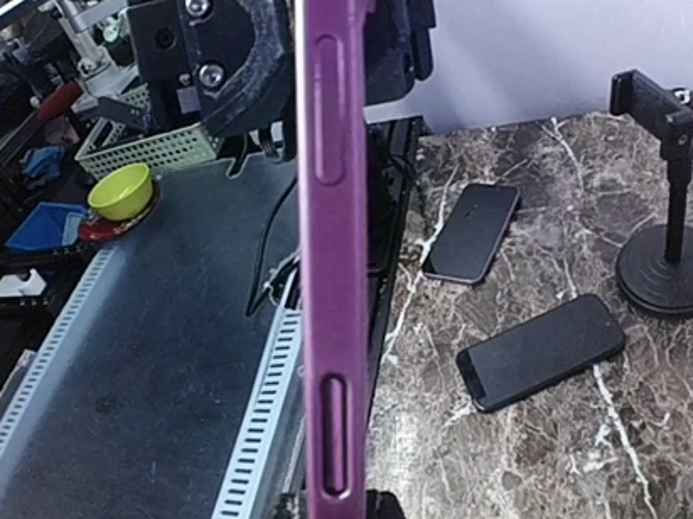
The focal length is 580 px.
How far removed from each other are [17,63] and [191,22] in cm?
374.8

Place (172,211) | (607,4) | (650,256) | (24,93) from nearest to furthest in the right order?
(650,256), (607,4), (172,211), (24,93)

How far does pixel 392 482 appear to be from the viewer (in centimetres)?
45.7

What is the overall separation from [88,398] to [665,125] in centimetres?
65.3

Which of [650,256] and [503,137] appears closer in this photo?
[650,256]

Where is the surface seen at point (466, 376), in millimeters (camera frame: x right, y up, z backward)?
(106, -104, -499)

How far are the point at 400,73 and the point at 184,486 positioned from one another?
1.520ft

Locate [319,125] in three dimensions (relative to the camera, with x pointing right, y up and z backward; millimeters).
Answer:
(-3, 16, -69)

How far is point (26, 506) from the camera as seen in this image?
1.772ft

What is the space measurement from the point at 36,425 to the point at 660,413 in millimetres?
677

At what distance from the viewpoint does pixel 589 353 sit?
18.36 inches

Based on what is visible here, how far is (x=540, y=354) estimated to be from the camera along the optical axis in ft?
1.59

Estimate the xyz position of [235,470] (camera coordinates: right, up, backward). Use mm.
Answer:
(-102, -197, -507)

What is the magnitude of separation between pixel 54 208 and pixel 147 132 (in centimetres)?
46.9

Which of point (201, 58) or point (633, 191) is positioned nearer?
point (201, 58)

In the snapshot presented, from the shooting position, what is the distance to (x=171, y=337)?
663 millimetres

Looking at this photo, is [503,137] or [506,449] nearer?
[506,449]

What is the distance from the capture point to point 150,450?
551mm

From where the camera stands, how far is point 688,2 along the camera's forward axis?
61.2 cm

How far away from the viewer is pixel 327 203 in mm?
70

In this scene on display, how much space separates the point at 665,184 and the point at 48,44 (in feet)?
11.43

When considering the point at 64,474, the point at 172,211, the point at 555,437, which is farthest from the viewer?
the point at 172,211

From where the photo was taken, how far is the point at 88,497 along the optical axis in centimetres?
52.8
